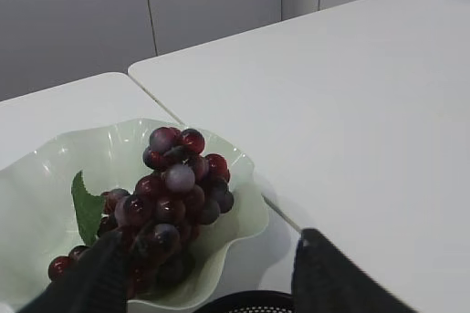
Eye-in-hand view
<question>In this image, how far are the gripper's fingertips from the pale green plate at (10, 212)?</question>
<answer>Roughly 28.7 centimeters.</answer>
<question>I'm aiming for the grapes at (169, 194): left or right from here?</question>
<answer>It's left for the grapes at (169, 194).</answer>
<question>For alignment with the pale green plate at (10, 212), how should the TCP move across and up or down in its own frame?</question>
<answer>Go 15.3 centimeters to the left and 12.1 centimeters down.</answer>
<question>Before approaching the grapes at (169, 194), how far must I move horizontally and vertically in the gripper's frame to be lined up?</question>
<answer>The in-plane displacement from the gripper axis to the grapes at (169, 194) amounts to 2.1 centimeters to the left and 6.5 centimeters down.</answer>
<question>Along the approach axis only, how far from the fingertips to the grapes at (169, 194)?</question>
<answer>Around 13.8 centimeters to go.</answer>
